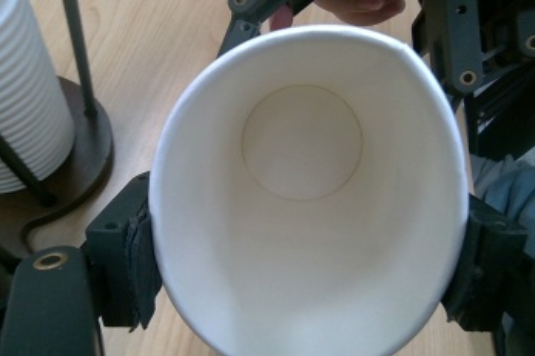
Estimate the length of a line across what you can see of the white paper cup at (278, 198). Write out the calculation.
Physical span ≈ 6.8 cm
Endpoints: (150, 198), (466, 198)
Apparent span = 466 − 150 = 316 px
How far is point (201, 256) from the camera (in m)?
0.088
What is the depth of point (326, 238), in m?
0.105
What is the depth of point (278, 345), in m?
0.082
